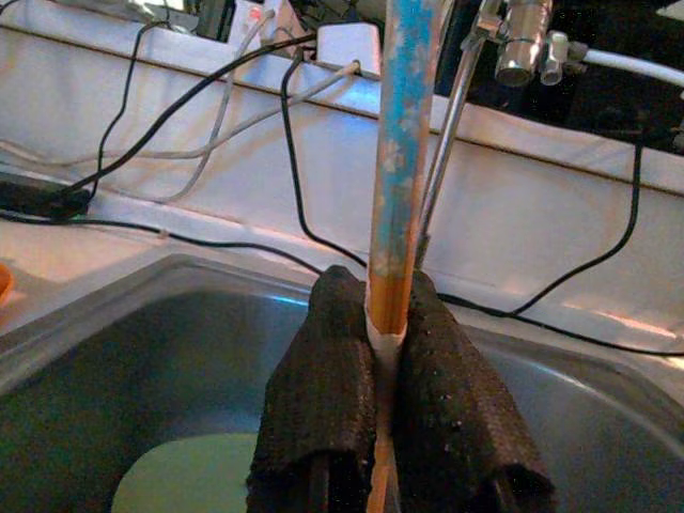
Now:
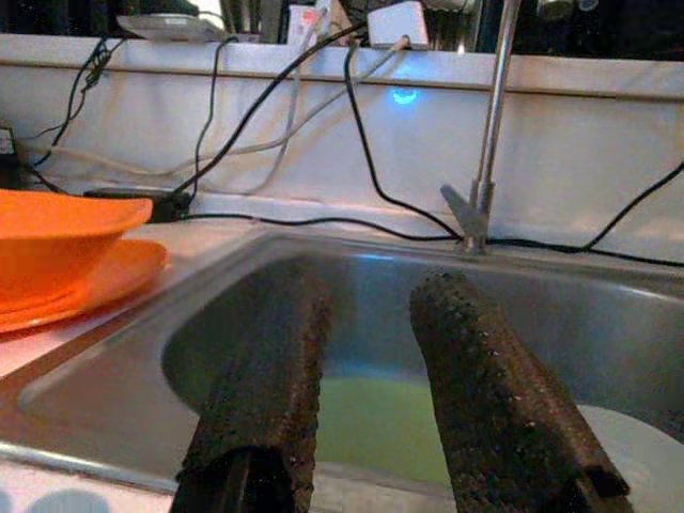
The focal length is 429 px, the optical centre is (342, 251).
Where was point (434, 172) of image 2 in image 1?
[368, 211]
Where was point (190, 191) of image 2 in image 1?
[90, 190]
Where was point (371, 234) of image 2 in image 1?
[290, 268]
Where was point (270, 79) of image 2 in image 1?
[201, 77]
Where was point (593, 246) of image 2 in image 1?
[520, 313]
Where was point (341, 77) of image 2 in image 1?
[279, 91]
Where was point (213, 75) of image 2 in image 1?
[131, 60]
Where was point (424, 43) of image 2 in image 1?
[376, 73]
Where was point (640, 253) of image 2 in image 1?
[565, 326]
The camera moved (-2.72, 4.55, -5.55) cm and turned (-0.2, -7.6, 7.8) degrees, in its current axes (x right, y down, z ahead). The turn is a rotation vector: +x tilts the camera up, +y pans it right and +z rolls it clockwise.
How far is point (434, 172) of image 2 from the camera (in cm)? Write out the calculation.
Match in image 1: (368, 211)
Lens distortion: small
With the camera's turn undone = (368, 211) rotated by (0.2, 7.6, -7.8) degrees = (420, 202)
Disparity in y = 202 - 172 = 30 px
Pixels from centre = 202 - 251 = -49 px
Depth = (focal length * move down - pixels from centre * move ahead) / disparity = (429 * 4.55 - (-49) * (-5.55)) / 30 = (1951.95 - 271.95) / 30 = 1680 / 30 = 56.0 cm
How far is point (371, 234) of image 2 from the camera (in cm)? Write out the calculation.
Match in image 1: (290, 268)
Lens distortion: small
With the camera's turn undone = (290, 268) rotated by (0.2, 7.6, -7.8) degrees = (350, 269)
Disparity in y = 269 - 234 = 35 px
Pixels from centre = 269 - 251 = 18 px
Depth = (focal length * move down - pixels from centre * move ahead) / disparity = (429 * 4.55 - 18 * (-5.55)) / 35 = (1951.95 - (-99.9)) / 35 = 2051.85 / 35 = 58.6 cm
